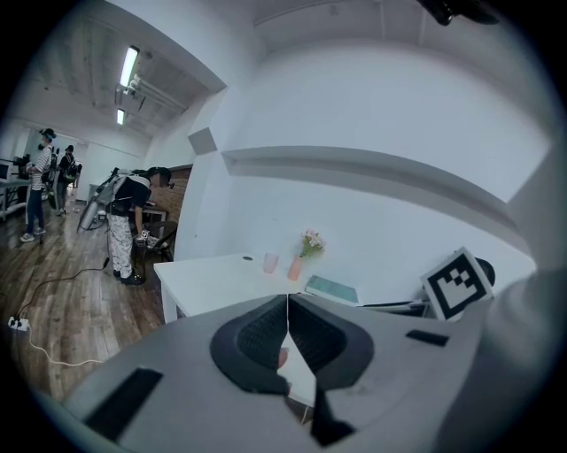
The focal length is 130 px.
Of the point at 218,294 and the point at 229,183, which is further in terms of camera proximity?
the point at 229,183

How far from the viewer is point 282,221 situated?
86.0 cm

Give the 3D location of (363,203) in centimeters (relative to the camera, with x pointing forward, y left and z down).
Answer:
(65.6, -43.2, -12.1)

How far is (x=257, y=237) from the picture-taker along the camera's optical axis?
934 millimetres

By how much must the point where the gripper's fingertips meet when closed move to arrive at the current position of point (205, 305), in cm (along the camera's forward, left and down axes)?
(21.9, 24.2, 18.4)

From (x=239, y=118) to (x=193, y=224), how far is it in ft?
3.26

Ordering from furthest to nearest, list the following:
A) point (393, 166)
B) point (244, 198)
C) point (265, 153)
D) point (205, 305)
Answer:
point (244, 198) > point (265, 153) > point (393, 166) > point (205, 305)

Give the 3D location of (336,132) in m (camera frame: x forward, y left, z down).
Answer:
(0.589, -0.274, -0.493)

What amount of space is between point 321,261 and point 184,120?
3.16m

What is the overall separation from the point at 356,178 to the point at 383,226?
0.988 feet

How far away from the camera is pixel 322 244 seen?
2.121ft

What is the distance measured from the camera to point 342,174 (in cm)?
71.3

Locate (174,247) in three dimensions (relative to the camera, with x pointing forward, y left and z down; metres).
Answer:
(1.432, 1.420, 0.275)

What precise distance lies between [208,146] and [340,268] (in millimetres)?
1364

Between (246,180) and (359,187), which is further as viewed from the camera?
(246,180)

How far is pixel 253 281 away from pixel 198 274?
239 millimetres

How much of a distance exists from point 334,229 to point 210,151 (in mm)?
1185

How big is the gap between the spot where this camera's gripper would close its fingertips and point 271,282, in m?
0.54

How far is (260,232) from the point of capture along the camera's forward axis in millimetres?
925

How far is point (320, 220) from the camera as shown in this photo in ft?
2.48

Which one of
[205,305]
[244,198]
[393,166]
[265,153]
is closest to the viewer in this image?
[205,305]

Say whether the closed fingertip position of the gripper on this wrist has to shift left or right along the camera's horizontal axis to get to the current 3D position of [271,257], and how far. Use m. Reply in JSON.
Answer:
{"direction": "left", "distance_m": 0.074}

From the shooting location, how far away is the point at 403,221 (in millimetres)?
558

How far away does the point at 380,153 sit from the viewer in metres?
0.50

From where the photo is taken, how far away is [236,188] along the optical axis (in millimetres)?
1066

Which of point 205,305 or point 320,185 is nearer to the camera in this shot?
point 205,305

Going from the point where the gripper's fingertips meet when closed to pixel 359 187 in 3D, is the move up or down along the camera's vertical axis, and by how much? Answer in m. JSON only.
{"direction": "up", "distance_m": 0.271}
